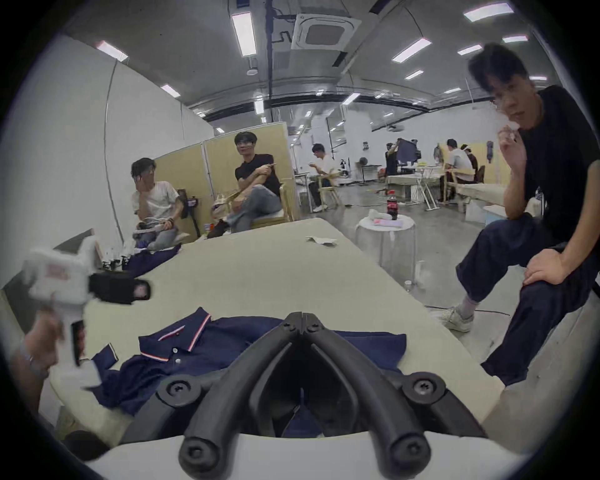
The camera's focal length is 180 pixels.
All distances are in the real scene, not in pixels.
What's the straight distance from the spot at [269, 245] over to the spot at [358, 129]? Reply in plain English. Close to 804.5 cm.
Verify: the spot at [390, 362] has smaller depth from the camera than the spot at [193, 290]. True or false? True
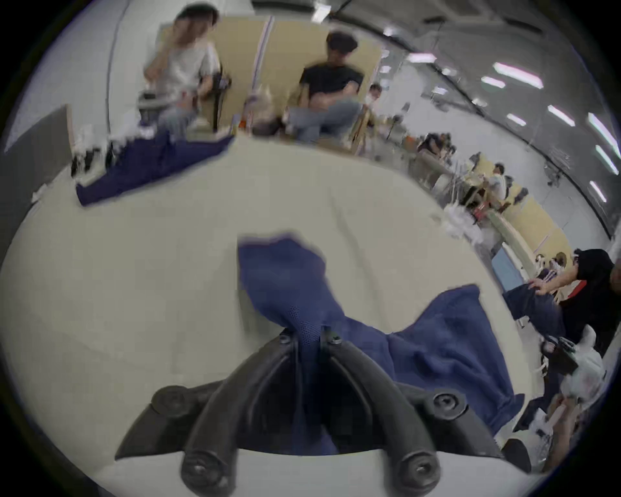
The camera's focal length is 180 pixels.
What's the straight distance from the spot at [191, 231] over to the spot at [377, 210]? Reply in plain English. Close to 44.8 cm.
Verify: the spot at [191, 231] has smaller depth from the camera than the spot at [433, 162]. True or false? True
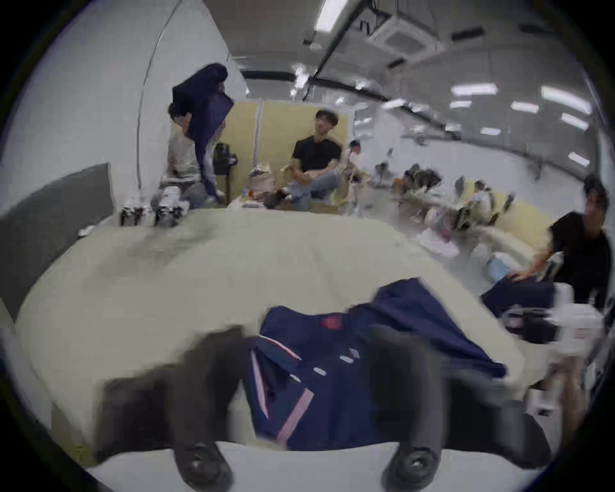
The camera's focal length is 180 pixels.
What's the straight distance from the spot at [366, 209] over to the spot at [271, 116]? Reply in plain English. Close to 241.8 cm.
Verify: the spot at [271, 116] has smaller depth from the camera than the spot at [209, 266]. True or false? False
